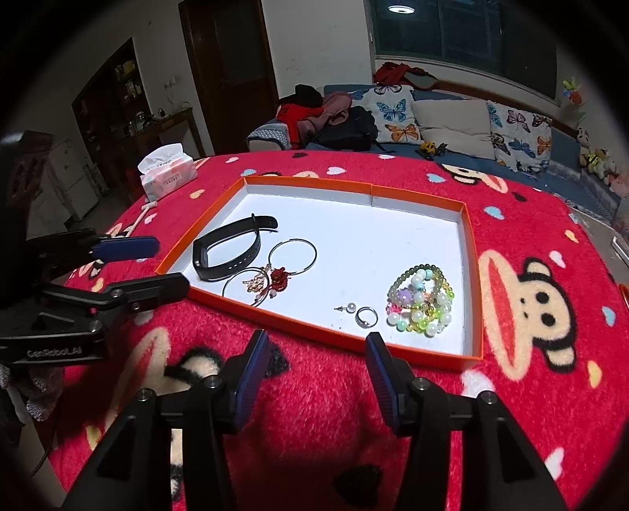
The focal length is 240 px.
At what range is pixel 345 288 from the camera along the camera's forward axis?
0.701 feet

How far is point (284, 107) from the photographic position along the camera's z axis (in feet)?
4.081

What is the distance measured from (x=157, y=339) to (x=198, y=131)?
2.696m

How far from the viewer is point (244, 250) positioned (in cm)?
26.1

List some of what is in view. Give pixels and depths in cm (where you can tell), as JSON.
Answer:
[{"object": "orange tray", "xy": [315, 328], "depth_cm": 16.2}, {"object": "tangled hoop earrings", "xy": [271, 275]}]

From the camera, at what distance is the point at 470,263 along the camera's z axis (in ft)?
0.642

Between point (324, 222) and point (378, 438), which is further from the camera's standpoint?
point (324, 222)

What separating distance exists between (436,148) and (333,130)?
64.0cm

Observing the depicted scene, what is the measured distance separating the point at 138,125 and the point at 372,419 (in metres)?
2.938

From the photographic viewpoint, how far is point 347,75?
1.412 m

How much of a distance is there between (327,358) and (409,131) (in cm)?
161.0

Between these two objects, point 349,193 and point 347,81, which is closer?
point 349,193

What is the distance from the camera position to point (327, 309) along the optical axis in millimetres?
201

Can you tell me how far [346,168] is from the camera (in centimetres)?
37.9

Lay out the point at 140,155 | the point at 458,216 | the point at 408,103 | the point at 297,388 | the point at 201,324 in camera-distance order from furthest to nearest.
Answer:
1. the point at 140,155
2. the point at 408,103
3. the point at 458,216
4. the point at 201,324
5. the point at 297,388

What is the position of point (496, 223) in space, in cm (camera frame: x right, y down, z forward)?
(24.1, -6.5, 25.0)

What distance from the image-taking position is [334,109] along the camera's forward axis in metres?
1.271

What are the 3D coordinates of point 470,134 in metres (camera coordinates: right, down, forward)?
(1.059, -0.938, 1.202)
